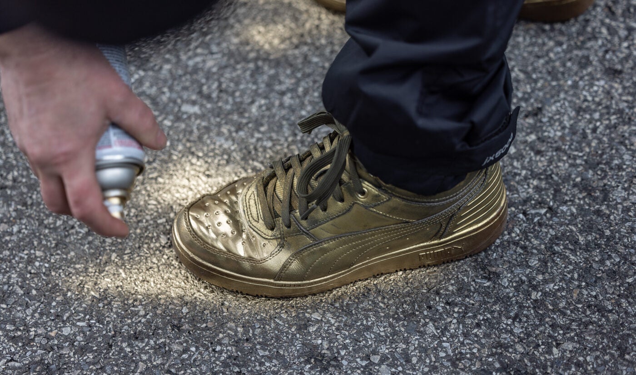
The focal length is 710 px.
* **max dimension of the gold spray-painted sneaker seen at (x=330, y=223) (centimeters):** 33.5
* **closest between the spray paint can and the gold spray-painted sneaker seen at (x=330, y=223):** spray paint can
* **spatial distance the spray paint can seen at (x=117, y=149) to the gold spray-painted sneaker seen at (x=330, y=223) (centimeters):** 25.1
